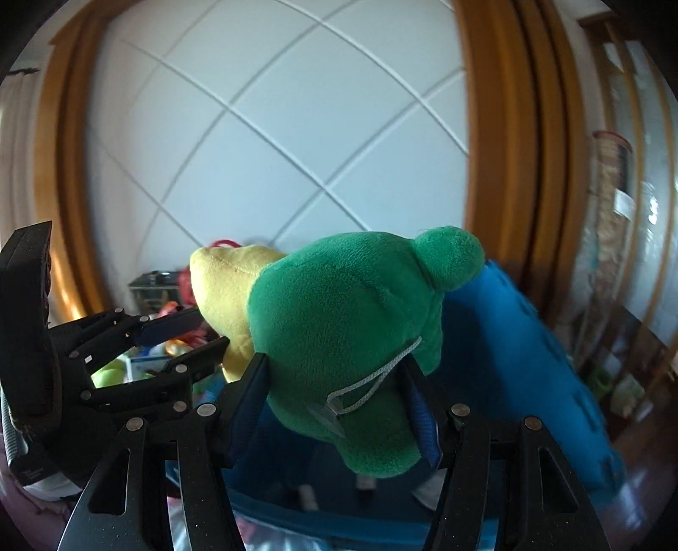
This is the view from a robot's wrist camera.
sensor-to-spot at pixel (405, 121) distance = 64.8 cm
depth of the spot at pixel (456, 387) = 57.3 cm
estimated depth of the spot at pixel (251, 179) = 73.6 cm
